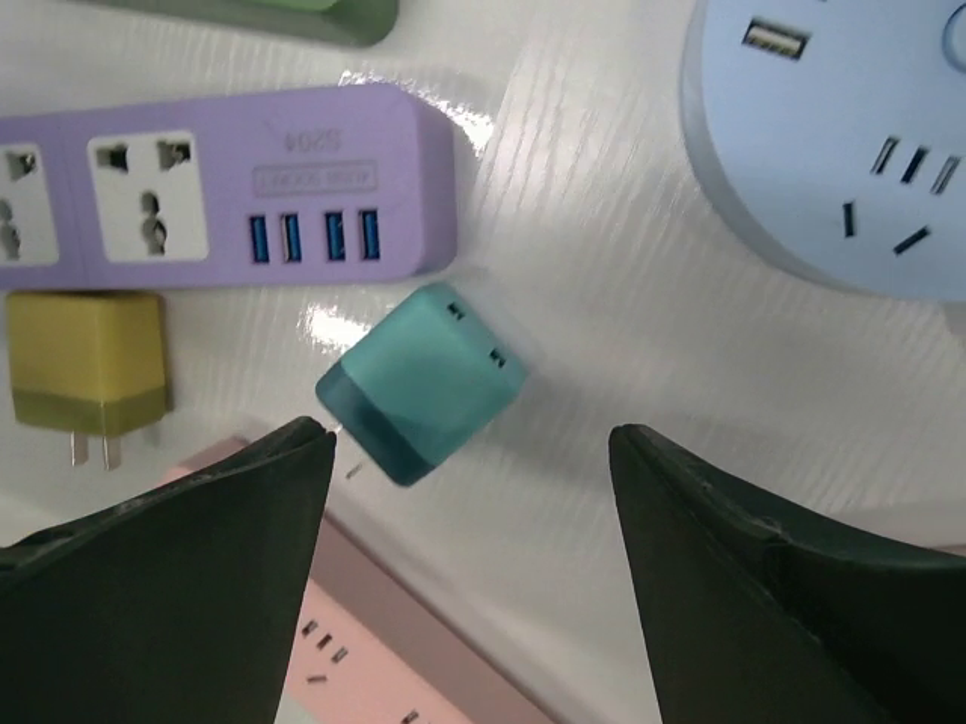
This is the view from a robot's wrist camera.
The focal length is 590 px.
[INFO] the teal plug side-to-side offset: 1cm left
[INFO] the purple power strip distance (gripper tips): 9cm
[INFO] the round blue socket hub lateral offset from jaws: 8cm right
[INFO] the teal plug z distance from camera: 16cm
